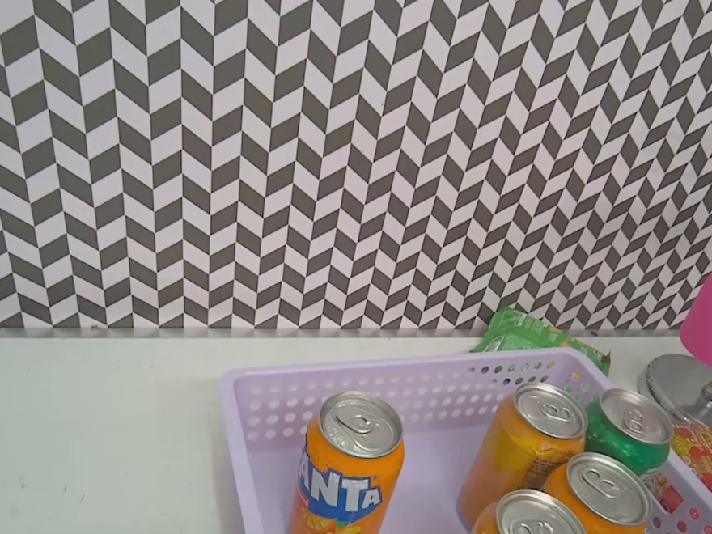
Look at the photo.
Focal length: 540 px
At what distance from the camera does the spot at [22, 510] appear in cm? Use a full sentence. Relative to the camera, the spot at [22, 510] sits at a depth of 35.3cm.
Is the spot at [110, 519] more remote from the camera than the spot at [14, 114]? No.
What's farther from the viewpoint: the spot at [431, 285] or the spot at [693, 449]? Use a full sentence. Between the spot at [431, 285] and the spot at [693, 449], the more distant from the lens is the spot at [431, 285].
